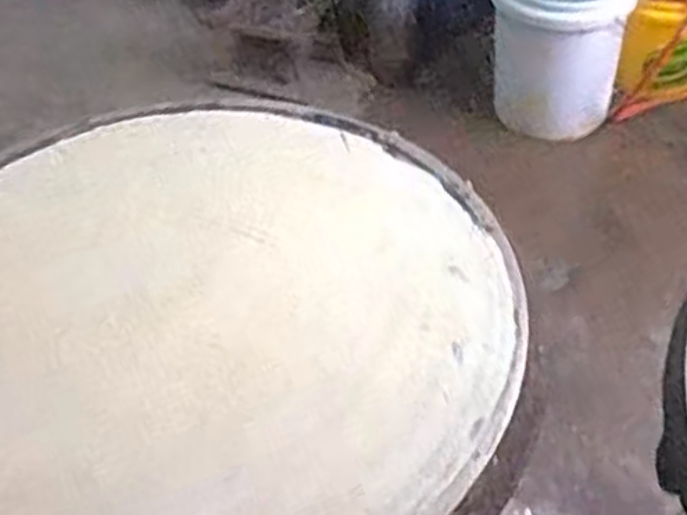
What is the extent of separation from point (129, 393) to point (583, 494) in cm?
89.8

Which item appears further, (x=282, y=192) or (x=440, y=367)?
(x=282, y=192)

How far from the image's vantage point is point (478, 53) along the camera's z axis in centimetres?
230.9

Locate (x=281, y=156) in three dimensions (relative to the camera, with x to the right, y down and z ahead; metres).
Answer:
(-0.062, -0.105, 0.963)

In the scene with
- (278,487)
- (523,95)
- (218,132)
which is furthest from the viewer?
(523,95)

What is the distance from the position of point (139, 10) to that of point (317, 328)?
1960 millimetres

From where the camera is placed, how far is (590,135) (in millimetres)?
2065

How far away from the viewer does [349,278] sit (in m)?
0.834

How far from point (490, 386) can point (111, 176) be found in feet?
1.518

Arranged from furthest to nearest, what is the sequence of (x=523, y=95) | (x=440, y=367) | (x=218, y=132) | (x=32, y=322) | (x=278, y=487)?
(x=523, y=95) > (x=218, y=132) > (x=32, y=322) > (x=440, y=367) > (x=278, y=487)

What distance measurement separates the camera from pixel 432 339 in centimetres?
78.0

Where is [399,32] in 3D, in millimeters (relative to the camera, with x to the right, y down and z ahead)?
(142, -553, 2268)

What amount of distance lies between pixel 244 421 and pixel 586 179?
144.5 centimetres

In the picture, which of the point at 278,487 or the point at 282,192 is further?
the point at 282,192

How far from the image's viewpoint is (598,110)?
2.038 m

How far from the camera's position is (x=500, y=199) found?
2010 mm

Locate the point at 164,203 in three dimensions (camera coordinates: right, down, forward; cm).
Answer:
(-17.5, -5.3, 92.8)

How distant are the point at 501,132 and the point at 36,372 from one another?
1.484m

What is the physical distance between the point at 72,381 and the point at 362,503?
27.9 centimetres

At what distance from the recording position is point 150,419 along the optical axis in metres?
0.751

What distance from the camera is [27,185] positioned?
0.970 metres

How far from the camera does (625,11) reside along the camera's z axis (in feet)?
6.278
